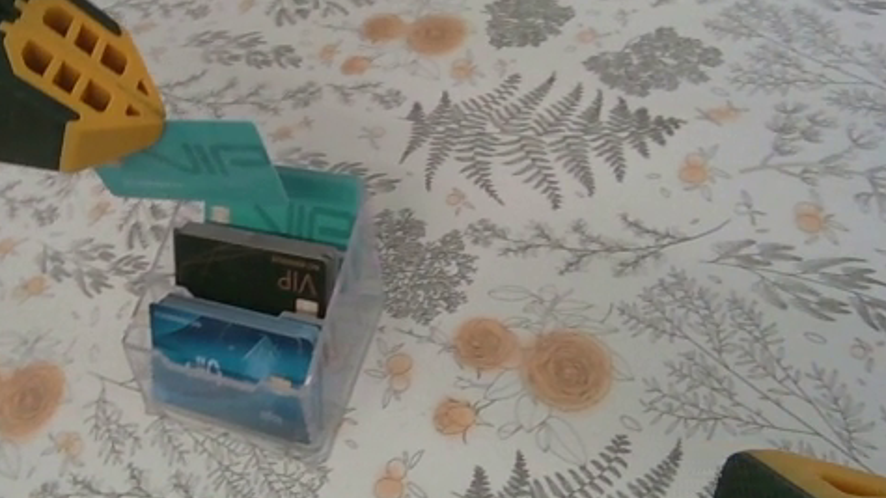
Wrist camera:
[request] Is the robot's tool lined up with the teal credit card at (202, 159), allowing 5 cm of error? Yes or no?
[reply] No
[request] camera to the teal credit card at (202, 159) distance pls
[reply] 29.9 cm
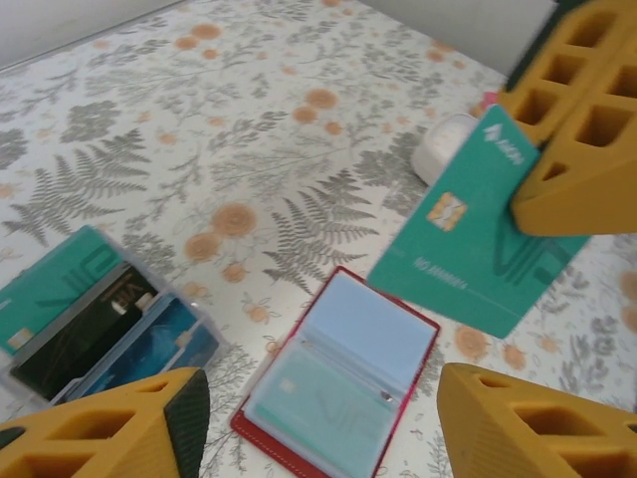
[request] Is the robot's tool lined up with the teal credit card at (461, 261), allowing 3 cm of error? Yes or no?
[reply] No
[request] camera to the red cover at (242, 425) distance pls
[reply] 27.1 cm
